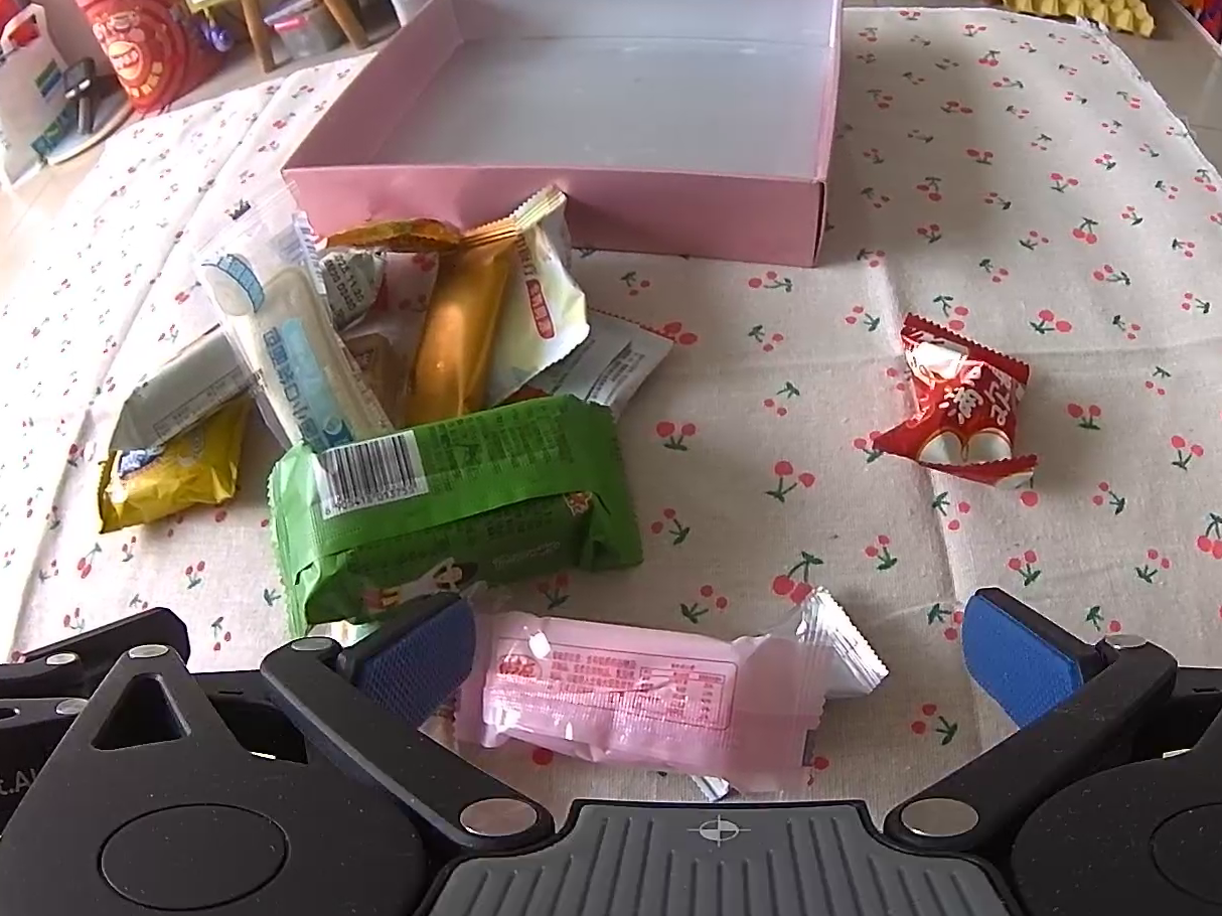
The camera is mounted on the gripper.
closest to lens, the green packet or the pink box: The green packet
width of the green packet: 47 mm
Distance (the green packet at column 514, row 492, the pink box at column 676, row 106): 253 mm
